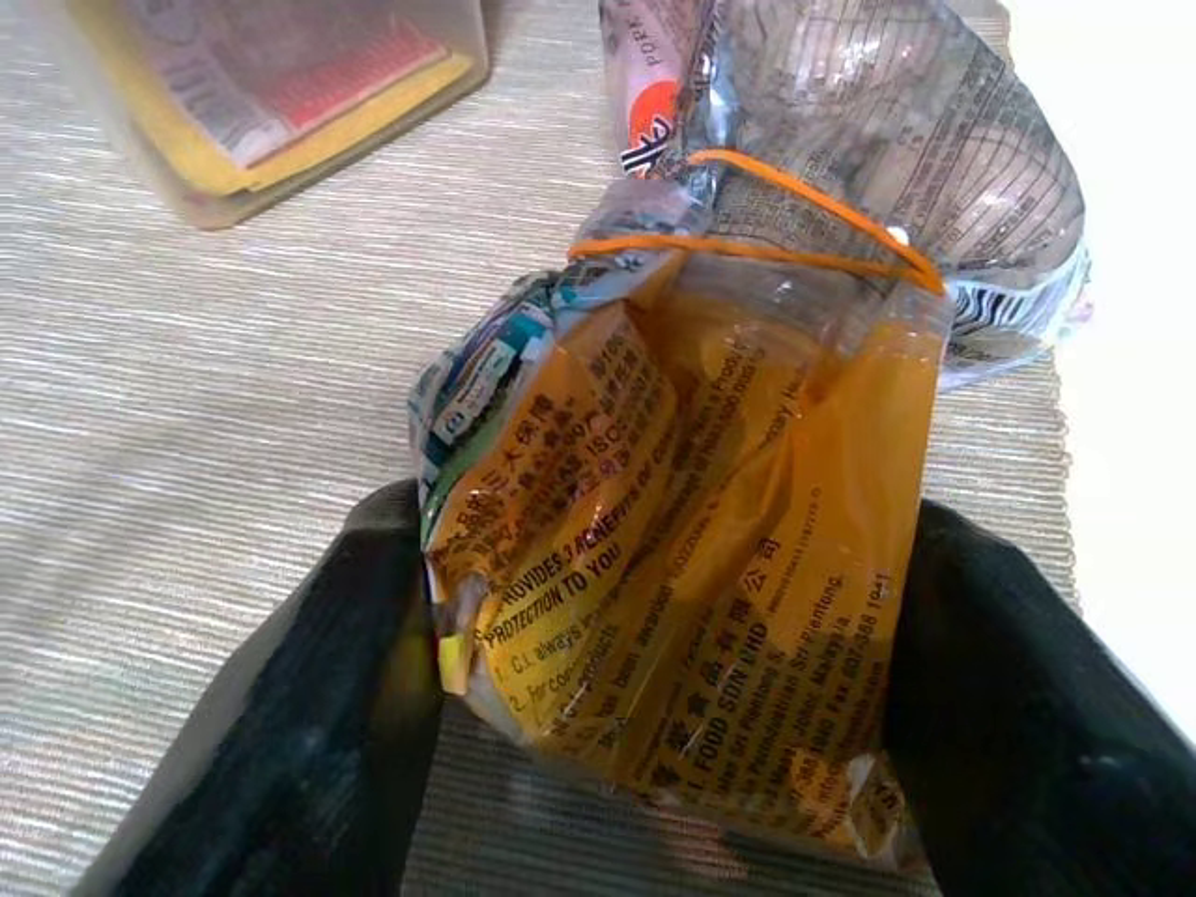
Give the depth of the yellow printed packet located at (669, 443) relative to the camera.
about 8.7 cm
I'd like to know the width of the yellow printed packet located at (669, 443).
about 5.1 cm
